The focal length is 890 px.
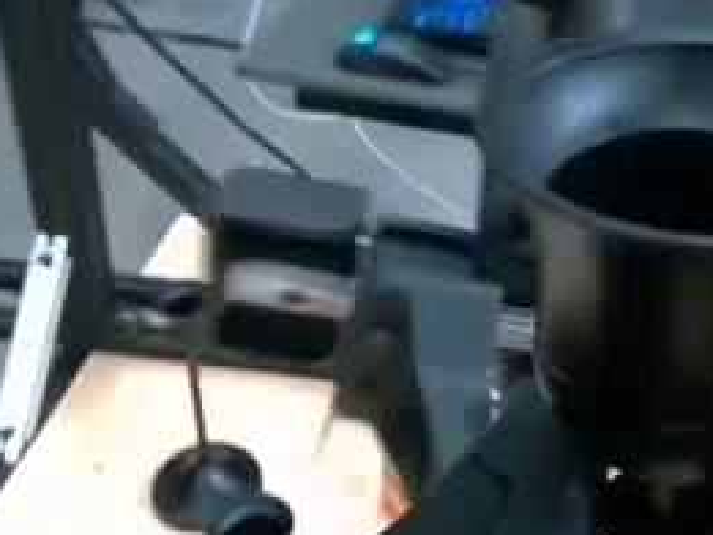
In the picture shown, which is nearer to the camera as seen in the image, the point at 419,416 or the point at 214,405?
the point at 419,416

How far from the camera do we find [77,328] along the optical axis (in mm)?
728

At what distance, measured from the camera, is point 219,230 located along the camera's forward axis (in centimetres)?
20.6

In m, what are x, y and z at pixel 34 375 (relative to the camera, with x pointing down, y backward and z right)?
(0.072, -0.674, -0.211)

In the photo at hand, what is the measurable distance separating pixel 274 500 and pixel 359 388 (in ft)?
0.550

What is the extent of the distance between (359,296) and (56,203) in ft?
1.589

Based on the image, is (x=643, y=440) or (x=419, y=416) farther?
(x=419, y=416)

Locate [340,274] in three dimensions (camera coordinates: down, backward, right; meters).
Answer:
(0.001, -0.217, -0.003)

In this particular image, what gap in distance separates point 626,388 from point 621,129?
28 mm

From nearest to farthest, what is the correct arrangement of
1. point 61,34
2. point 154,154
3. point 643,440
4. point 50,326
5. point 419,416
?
point 643,440, point 419,416, point 61,34, point 154,154, point 50,326

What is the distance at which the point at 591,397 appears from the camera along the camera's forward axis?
2.94 inches

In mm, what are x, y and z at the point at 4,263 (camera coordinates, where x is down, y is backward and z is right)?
(-5, -794, -272)

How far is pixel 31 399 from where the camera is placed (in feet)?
2.211

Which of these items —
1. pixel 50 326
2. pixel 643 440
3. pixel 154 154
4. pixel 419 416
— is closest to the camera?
pixel 643 440

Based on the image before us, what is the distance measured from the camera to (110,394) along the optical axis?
70.9cm

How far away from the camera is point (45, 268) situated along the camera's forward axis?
0.679 m

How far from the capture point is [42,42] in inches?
22.55

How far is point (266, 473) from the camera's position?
2.129ft

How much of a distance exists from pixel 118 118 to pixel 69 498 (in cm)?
24.7

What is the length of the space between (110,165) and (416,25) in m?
0.485

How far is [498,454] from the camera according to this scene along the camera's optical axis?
7.4 cm

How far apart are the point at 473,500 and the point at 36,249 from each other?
0.652m
